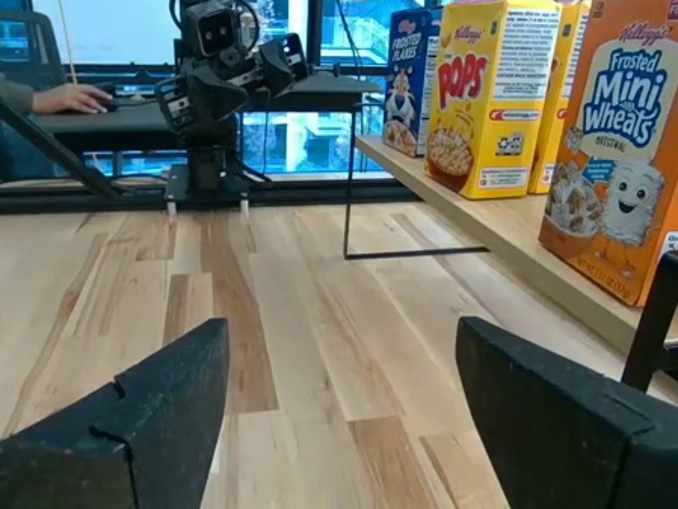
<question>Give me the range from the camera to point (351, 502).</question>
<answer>28.3 cm.</answer>
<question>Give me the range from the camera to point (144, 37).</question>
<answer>300.1 cm.</answer>
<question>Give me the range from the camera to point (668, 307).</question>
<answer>17.8 cm.</answer>
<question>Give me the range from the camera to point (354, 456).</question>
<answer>31.5 cm.</answer>
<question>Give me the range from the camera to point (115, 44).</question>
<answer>297.5 cm.</answer>
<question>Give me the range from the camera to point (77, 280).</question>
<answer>50.1 cm.</answer>
